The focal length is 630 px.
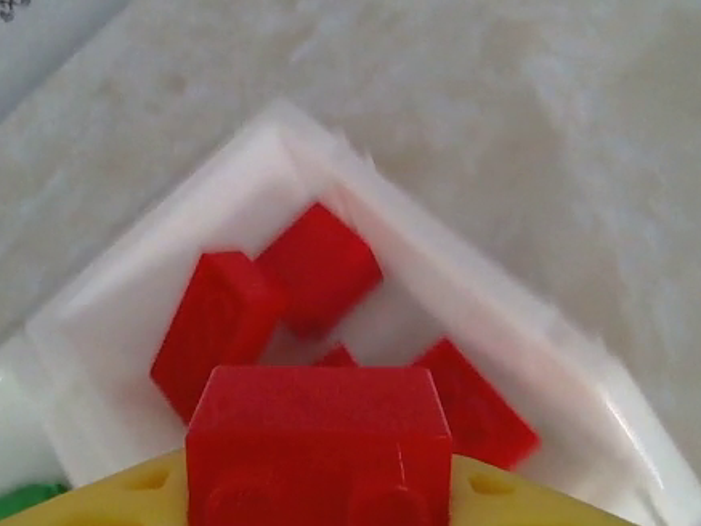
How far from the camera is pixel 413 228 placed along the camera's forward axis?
18.9 cm

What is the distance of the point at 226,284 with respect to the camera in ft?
0.728

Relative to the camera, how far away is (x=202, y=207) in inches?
8.50

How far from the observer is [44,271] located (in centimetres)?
31.6

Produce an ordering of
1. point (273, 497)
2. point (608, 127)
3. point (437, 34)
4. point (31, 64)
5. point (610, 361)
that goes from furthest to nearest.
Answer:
point (31, 64) → point (437, 34) → point (608, 127) → point (610, 361) → point (273, 497)

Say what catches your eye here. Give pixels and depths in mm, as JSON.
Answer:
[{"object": "red brick", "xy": [316, 454], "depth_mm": 73}]

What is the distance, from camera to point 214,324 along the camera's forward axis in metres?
0.228

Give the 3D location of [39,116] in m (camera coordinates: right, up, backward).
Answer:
(-0.186, 0.088, -0.364)

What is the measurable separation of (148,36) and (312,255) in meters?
0.213

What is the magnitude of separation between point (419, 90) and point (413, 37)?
35 mm

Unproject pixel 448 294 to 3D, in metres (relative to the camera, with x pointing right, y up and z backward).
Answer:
(0.030, -0.010, -0.198)

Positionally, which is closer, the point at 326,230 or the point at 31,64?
the point at 326,230

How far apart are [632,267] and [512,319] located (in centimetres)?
10.2

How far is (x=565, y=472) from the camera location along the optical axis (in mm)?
212

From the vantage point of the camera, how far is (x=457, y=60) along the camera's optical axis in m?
0.308

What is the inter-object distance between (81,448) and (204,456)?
131mm

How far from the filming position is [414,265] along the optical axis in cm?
20.6

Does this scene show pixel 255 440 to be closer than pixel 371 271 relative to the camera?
Yes
